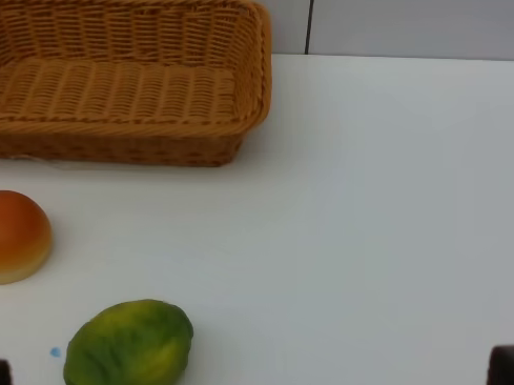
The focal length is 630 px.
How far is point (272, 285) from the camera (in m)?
0.47
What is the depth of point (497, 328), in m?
0.44
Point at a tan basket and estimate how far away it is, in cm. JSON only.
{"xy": [251, 72], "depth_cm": 58.3}
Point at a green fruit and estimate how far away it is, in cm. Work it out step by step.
Location: (128, 357)
Endpoints: (67, 347), (185, 368)
Apparent size = √((185 - 67)² + (368 - 347)²) = 120 px
Actual size ≈ 7.1 cm
Depth = focal length · actual size / apparent size = 630 · 7.1 / 120 = 37.3 cm
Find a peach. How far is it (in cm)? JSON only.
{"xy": [1, 236], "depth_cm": 44.9}
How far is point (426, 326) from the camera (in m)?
0.45
